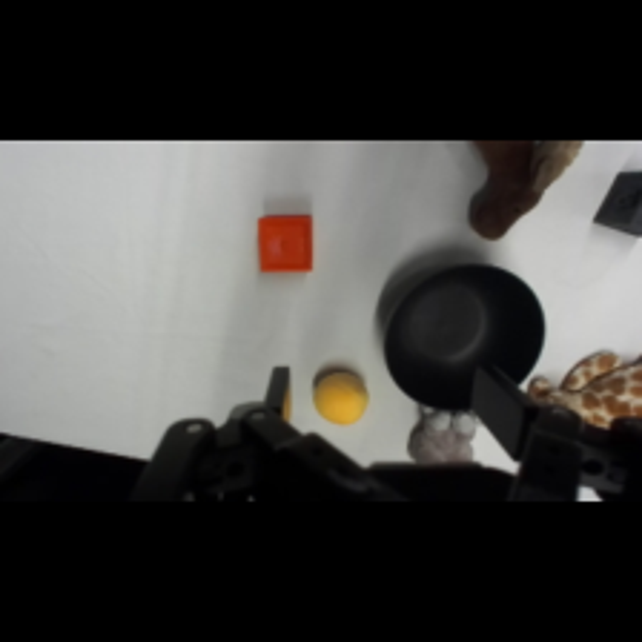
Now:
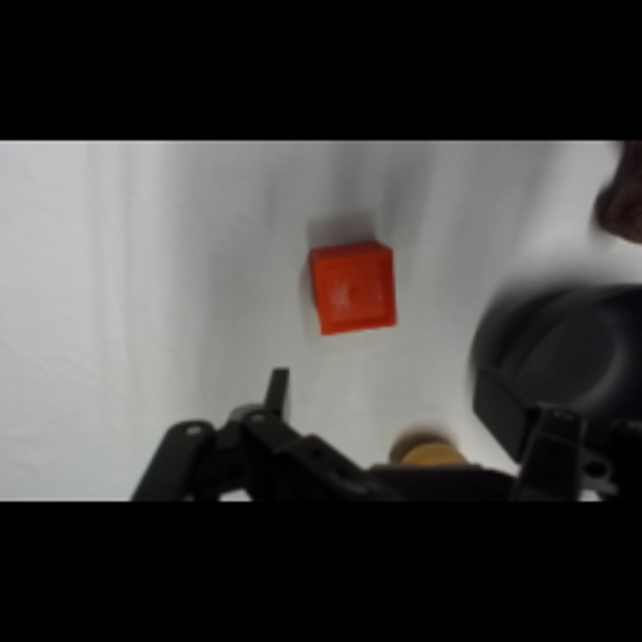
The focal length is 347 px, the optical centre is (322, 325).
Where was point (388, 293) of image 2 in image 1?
[306, 247]
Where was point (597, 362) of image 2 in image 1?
[465, 324]
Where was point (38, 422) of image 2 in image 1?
[58, 321]
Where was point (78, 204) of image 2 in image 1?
[107, 165]
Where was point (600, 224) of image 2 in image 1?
[470, 223]
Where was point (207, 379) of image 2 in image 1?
[183, 303]
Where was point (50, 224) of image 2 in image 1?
[86, 177]
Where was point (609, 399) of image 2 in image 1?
[472, 353]
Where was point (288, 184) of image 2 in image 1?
[251, 168]
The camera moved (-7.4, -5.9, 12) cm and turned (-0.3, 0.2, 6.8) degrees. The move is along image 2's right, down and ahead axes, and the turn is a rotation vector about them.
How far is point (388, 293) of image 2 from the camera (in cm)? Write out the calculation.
In image 1: (306, 247)
Lens distortion: small
Corrected for the turn = (306, 247) rotated by (0.3, -0.2, -6.8) degrees = (296, 248)
Shift in x = 296 - 388 = -92 px
Pixels from centre = 296 - 322 = -26 px
Depth = (focal length * move right - pixels from centre * move ahead) / shift = (347 * (-7.4) - (-26) * 12) / (-92) = (-2567.8 - (-312)) / (-92) = -2255.8 / (-92) = 24.5 cm
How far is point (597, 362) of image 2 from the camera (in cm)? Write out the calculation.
In image 1: (465, 324)
Lens distortion: small
Corrected for the turn = (465, 324) rotated by (0.3, -0.2, -6.8) degrees = (462, 305)
Shift in x = 462 - 597 = -135 px
Pixels from centre = 462 - 322 = 140 px
Depth = (focal length * move right - pixels from centre * move ahead) / shift = (347 * (-7.4) - 140 * 12) / (-135) = (-2567.8 - 1680) / (-135) = -4247.8 / (-135) = 31.5 cm
